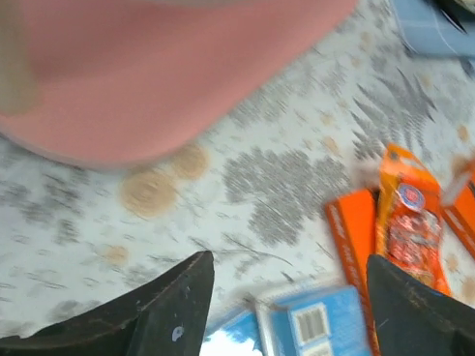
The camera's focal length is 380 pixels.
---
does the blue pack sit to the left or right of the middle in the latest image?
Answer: right
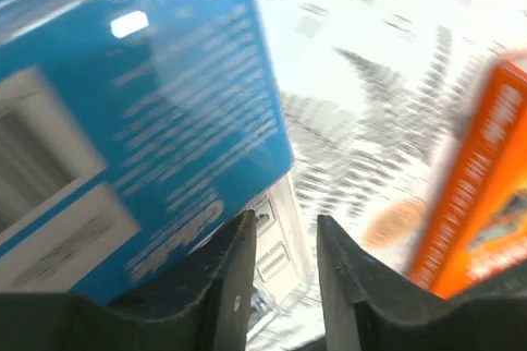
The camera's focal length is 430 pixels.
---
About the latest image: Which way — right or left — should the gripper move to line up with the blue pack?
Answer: left
